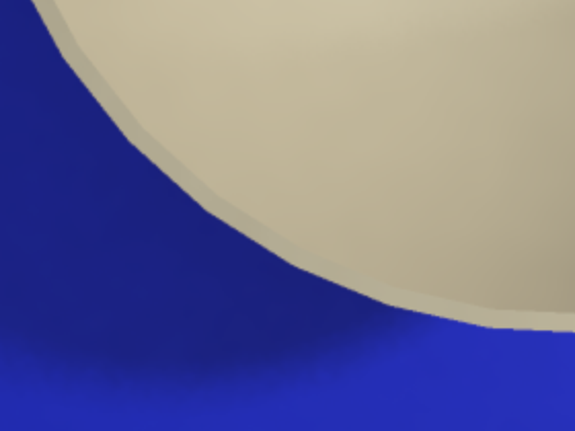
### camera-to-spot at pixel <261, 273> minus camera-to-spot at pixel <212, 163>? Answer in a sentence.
The spot at pixel <261, 273> is more remote from the camera than the spot at pixel <212, 163> by 6.7 cm.

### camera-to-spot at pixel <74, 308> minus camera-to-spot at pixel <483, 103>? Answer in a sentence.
The spot at pixel <74, 308> is more remote from the camera than the spot at pixel <483, 103> by 3.6 cm.

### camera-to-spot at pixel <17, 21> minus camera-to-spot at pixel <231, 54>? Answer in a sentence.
The spot at pixel <17, 21> is more remote from the camera than the spot at pixel <231, 54> by 4.0 cm.

